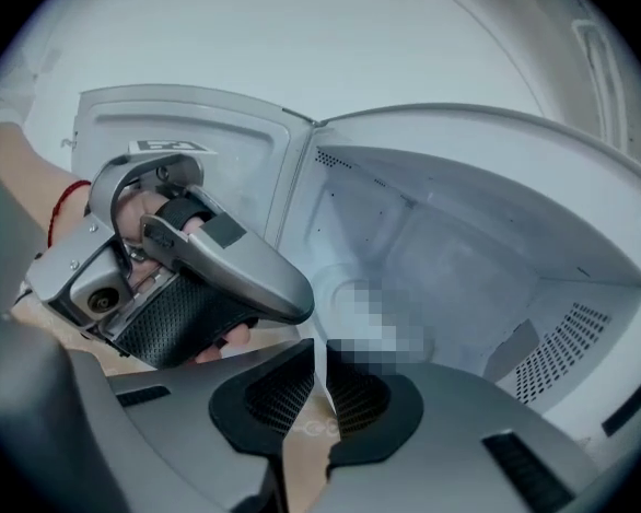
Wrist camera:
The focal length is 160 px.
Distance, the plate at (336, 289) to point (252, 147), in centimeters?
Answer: 22.7 cm.
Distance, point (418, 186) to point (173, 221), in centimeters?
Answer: 28.7 cm.
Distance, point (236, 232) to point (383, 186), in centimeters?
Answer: 24.8 cm.
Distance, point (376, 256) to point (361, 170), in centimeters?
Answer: 19.9 cm.
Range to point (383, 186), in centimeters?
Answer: 25.6 cm.
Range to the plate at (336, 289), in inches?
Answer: 10.0 in.
